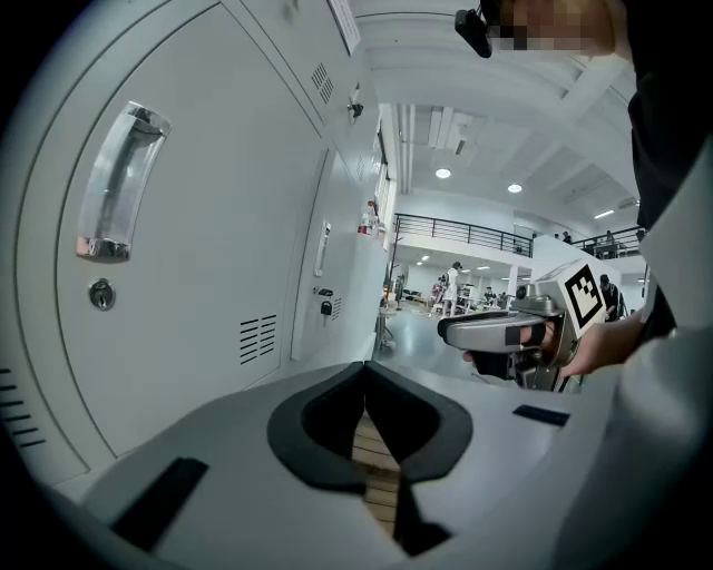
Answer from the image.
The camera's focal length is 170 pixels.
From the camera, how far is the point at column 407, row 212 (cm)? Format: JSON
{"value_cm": 550.4}
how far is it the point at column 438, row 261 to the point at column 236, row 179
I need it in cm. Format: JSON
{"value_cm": 585.9}
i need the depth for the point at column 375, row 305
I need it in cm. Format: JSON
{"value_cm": 100.3}
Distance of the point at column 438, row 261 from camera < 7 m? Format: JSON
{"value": true}
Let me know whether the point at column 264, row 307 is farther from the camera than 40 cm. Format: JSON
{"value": false}
